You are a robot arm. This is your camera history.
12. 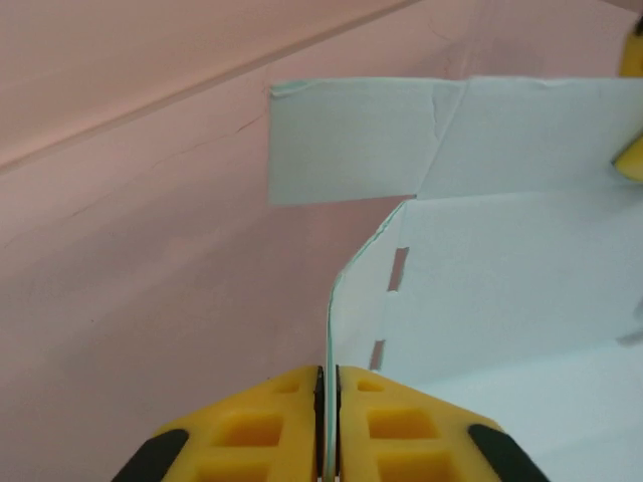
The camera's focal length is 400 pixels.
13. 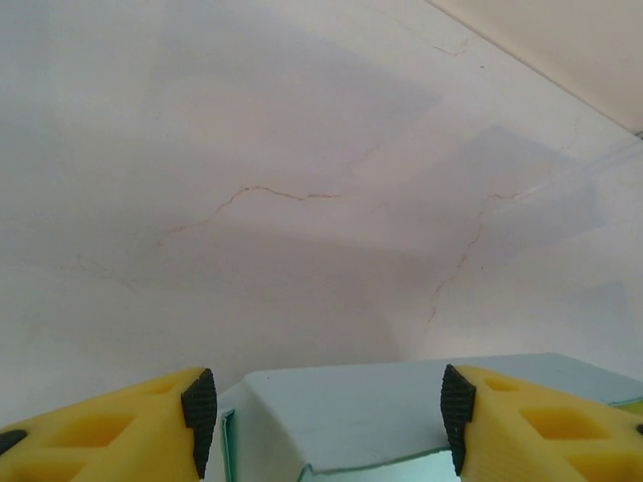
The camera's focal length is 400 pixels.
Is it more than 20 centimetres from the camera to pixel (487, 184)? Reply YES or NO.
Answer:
YES
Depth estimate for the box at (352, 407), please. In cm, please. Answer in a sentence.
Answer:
It's about 11.7 centimetres away.
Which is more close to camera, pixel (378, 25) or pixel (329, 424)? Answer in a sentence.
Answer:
Pixel (329, 424) is nearer.
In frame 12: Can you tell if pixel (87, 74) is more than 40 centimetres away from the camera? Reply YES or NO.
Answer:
NO
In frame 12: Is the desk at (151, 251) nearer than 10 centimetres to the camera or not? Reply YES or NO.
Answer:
NO
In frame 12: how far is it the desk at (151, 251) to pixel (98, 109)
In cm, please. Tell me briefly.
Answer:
roughly 16.8 centimetres
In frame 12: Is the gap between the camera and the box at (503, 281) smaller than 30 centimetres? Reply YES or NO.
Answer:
YES
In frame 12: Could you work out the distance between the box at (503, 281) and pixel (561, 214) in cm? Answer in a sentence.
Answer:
That's roughly 3.2 centimetres.
